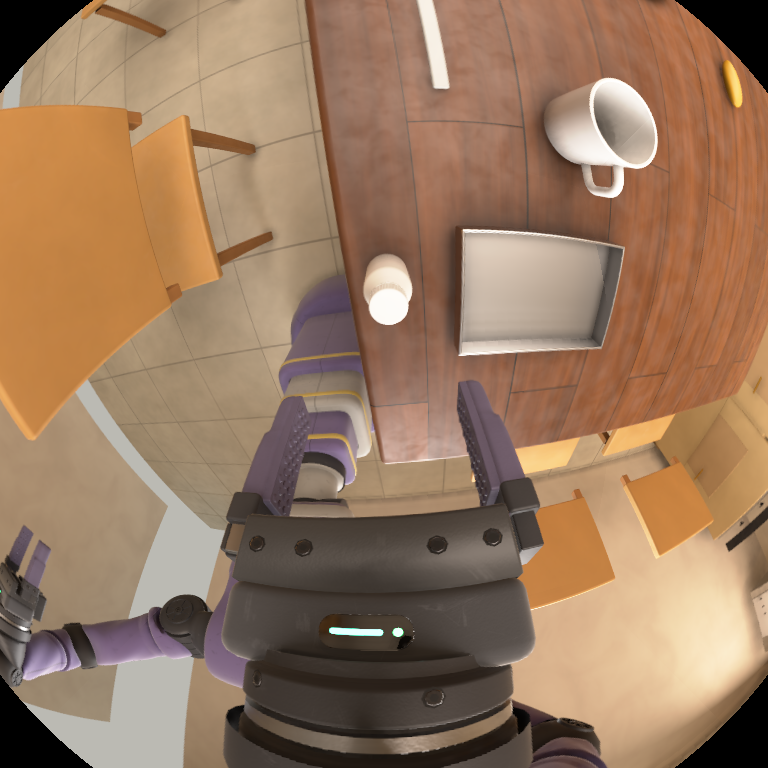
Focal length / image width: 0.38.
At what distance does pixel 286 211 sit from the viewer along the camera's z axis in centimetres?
89.6

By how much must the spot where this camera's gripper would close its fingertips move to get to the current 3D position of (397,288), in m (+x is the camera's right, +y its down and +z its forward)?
(0.012, -0.085, 0.095)

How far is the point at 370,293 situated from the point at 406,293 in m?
0.032

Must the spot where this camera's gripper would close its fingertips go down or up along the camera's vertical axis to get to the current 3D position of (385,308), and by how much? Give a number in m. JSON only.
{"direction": "up", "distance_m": 0.069}

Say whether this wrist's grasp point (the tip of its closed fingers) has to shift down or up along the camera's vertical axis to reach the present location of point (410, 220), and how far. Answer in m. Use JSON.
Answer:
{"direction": "up", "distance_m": 0.185}

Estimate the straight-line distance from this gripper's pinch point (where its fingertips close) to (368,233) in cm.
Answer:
23.4

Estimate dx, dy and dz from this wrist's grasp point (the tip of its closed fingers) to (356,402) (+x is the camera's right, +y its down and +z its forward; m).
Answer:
(-0.058, 0.032, 0.497)

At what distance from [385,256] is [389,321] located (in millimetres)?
99

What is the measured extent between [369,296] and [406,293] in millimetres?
33

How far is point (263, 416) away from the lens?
4.926ft

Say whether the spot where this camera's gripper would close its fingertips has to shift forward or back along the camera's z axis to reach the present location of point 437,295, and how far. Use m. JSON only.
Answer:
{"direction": "forward", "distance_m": 0.202}

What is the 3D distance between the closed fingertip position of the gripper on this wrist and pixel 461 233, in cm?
21.7

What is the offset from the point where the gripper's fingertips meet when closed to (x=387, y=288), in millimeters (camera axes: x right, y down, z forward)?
(4, -83, 88)

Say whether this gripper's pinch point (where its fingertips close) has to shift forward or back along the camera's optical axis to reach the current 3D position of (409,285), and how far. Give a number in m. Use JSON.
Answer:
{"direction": "forward", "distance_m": 0.123}

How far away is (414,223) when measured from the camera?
11.05 inches

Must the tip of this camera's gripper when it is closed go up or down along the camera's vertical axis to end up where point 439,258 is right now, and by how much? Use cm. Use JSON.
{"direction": "up", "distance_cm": 15.1}

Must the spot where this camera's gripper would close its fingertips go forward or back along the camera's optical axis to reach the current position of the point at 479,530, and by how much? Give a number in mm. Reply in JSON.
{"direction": "back", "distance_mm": 71}

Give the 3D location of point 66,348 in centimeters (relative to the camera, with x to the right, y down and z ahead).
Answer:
(-40.1, -4.5, 20.5)

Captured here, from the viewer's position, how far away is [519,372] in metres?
0.399

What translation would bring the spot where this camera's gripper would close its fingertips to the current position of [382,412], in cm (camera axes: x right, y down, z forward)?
(-0.1, 3.5, 31.3)
